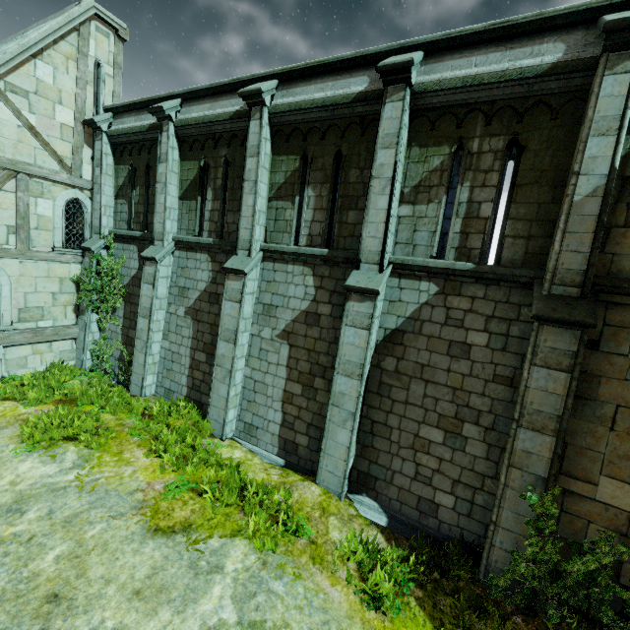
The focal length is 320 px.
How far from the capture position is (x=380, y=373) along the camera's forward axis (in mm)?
7367

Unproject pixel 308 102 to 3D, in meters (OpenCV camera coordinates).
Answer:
(-0.16, -5.20, 7.72)

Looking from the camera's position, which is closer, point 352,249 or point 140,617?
point 140,617

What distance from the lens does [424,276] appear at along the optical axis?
22.8ft

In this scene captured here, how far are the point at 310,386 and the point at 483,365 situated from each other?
406 centimetres

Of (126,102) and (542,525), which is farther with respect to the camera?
(126,102)

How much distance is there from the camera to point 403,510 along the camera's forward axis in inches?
278

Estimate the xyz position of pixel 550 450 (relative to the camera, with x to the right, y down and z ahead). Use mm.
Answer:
(4102, 2355, 5480)

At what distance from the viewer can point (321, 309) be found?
810 cm

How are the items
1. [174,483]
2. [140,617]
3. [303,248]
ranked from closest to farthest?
1. [140,617]
2. [174,483]
3. [303,248]

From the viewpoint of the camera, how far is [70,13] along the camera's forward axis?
10.5 m

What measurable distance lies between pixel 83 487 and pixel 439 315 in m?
8.22

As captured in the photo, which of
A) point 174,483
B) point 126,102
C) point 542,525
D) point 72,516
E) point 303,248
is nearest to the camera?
point 542,525

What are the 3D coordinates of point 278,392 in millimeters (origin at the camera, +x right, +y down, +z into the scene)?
(-1014, 2123, 8656)

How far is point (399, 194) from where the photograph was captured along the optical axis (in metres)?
7.12

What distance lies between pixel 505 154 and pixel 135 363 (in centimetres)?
1190

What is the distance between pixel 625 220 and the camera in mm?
5434

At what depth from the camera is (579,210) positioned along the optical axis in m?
5.38

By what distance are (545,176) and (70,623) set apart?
10154 mm

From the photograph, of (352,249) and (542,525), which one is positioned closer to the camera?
(542,525)

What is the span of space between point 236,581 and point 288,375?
4411mm

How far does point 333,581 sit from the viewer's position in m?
5.50

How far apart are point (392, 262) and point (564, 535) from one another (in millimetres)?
6100
